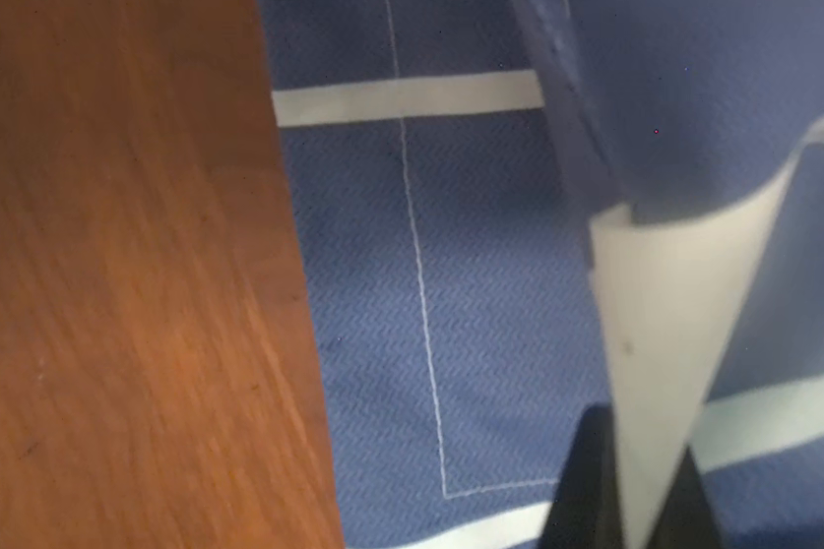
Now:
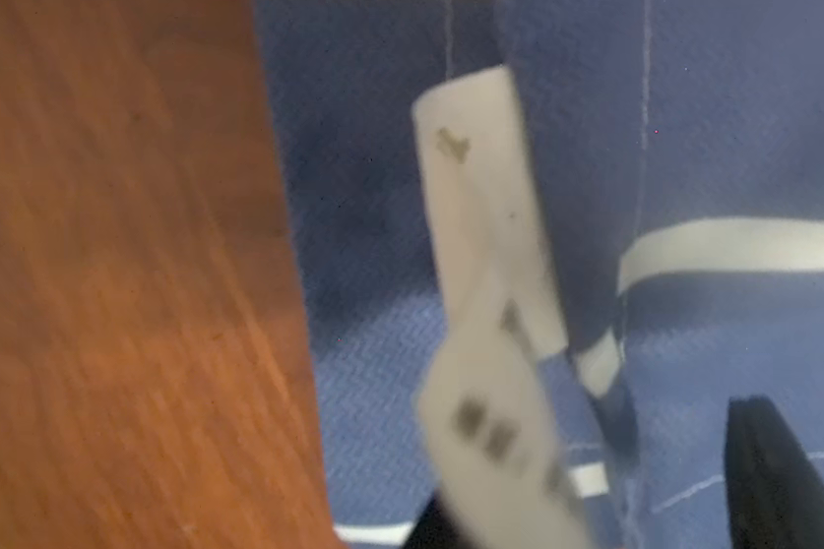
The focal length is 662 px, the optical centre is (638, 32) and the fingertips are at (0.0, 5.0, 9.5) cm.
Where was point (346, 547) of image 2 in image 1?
out of view
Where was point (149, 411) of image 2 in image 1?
[206, 455]
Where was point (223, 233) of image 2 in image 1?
[259, 302]
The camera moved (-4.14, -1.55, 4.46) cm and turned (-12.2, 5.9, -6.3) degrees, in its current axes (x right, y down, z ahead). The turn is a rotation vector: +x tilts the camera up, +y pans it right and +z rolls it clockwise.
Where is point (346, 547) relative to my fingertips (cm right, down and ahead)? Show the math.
Match in image 1: out of view, so can't triangulate
Estimated depth ≈ 13.8 cm
Right of the camera ≈ -6.1 cm
Down from the camera ≈ 10.1 cm
From the fingertips = (right, down, depth) − fingertips = (-6.1, 10.1, 13.8) − (0.0, 5.0, 9.5) = (-6.1, 5.1, 4.3) cm
If I closed now, would that point be between the fingertips? no
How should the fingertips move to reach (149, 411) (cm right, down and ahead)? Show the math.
Match in image 1: (206, 455)
Lens distortion: small
Corrected for the turn = (206, 455) rotated by (12.2, -5.9, 6.3) degrees = (116, 251)
Parallax in y = 251 − 411 = -160 px
Pixels from centre = 251 − 32 = 219 px
Depth = (focal length × move down − pixels from centre × move ahead) ÷ parallax = (662 × (-1.55) − 219 × 4.46) ÷ (-160) = (-1026.1 − 976.74) ÷ (-160) = -2002.84 ÷ (-160) = 12.5 cm
Right of the camera ≈ -9.3 cm
Down from the camera ≈ 6.7 cm
From the fingertips = (right, down, depth) − fingertips = (-9.3, 6.7, 12.5) − (0.0, 5.0, 9.5) = (-9.3, 1.7, 3.0) cm
If I closed now, would that point be between the fingertips? no
